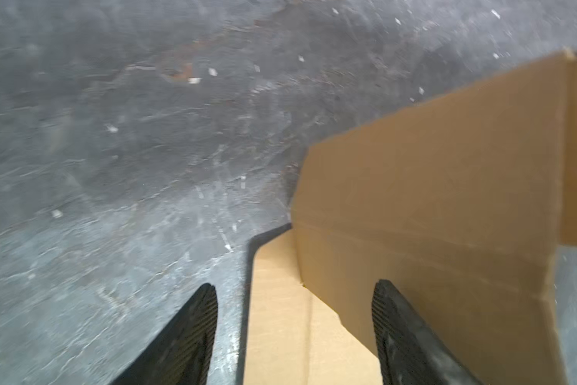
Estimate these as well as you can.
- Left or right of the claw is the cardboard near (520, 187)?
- Right.
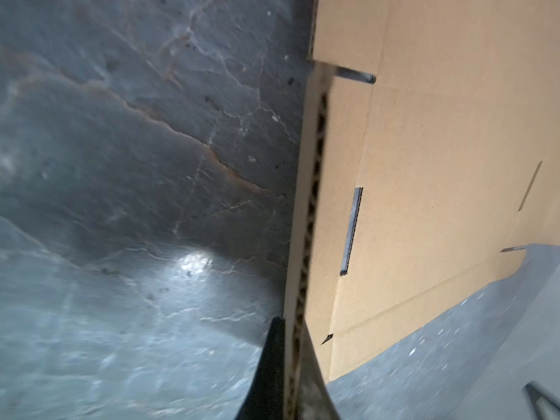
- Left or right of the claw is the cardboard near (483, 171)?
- Right.
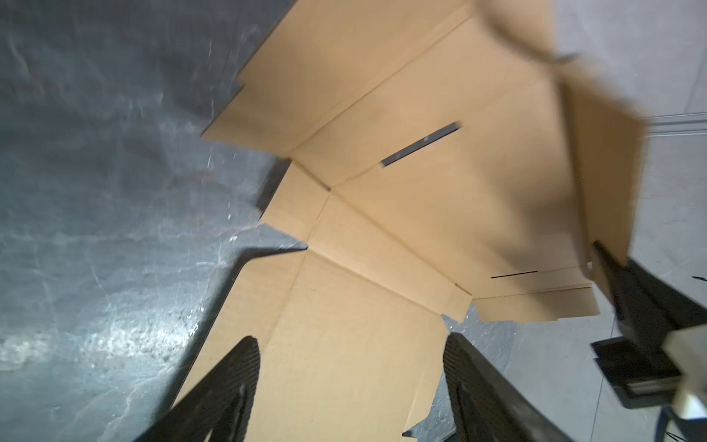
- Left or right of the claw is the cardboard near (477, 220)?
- Right.
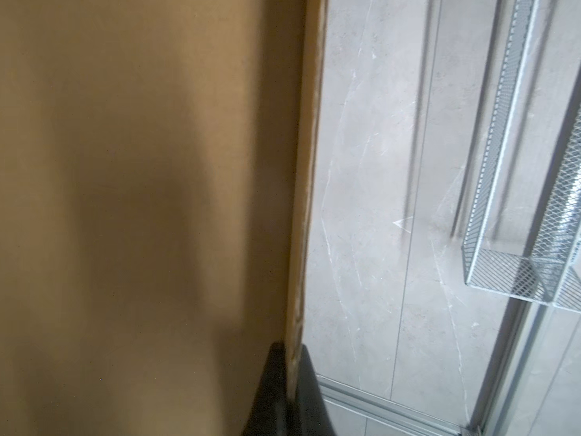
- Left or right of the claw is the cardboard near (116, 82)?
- Left.
